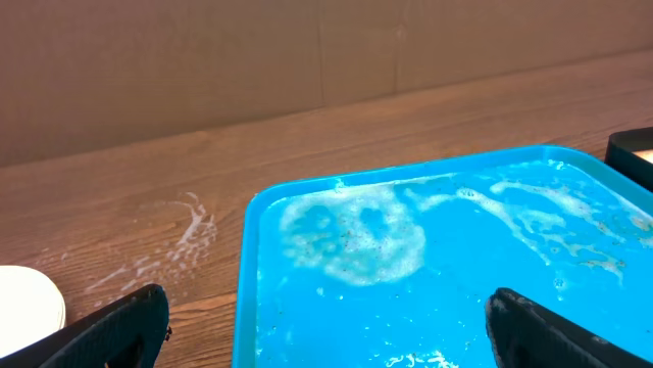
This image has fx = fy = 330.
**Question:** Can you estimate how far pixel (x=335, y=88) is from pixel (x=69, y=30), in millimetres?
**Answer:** 416 mm.

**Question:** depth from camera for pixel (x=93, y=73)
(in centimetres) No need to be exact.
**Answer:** 52 cm.

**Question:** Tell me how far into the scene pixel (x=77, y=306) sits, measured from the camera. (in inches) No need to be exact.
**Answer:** 12 in.

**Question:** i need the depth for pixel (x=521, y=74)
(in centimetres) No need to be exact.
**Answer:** 68 cm.

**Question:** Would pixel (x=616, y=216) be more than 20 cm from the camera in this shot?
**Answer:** Yes.

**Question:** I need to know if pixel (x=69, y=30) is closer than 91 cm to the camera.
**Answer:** Yes.

